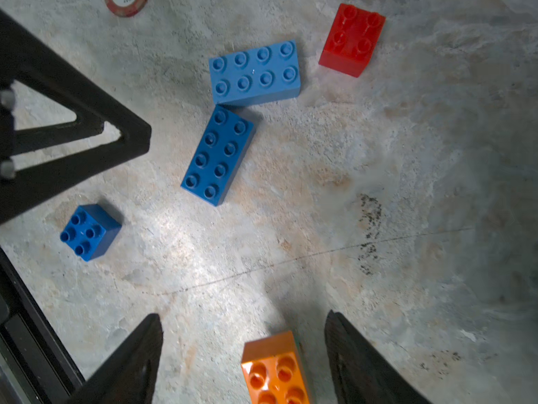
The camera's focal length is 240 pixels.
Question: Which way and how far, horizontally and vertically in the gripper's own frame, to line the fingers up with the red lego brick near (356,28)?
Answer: 7.9 centimetres right, 11.0 centimetres up

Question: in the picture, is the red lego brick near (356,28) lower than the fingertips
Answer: no

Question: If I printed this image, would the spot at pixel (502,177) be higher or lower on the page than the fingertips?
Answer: higher

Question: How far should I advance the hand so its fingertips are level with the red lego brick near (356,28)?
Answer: 12.6 centimetres

